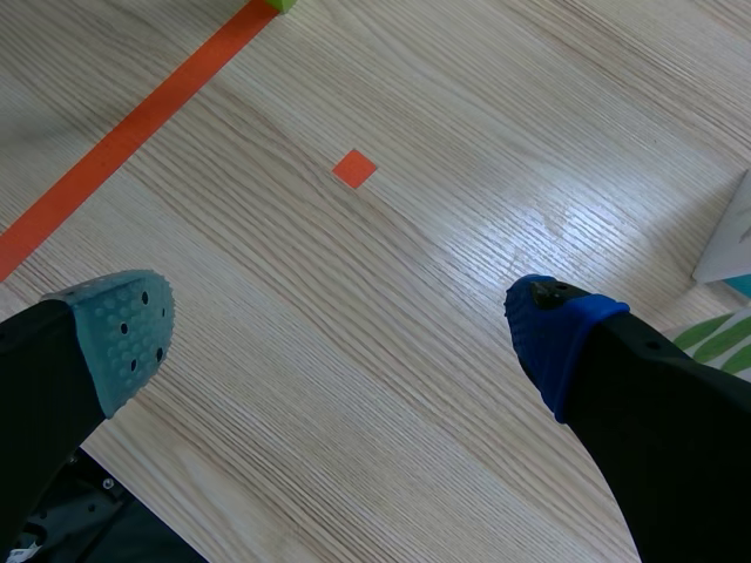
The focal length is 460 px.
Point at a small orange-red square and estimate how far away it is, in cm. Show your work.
Location: (356, 169)
Edges: (343, 158), (365, 180)
Size in the image = √((365 - 343)² + (180 - 158)²) = 31 px
Actual size ≈ 1.9 cm
Depth = focal length × actual size / size in the image = 460 × 1.9 / 31 = 28.2 cm
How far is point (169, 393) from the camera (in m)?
0.242
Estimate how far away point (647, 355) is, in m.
0.078
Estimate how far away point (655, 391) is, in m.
0.074
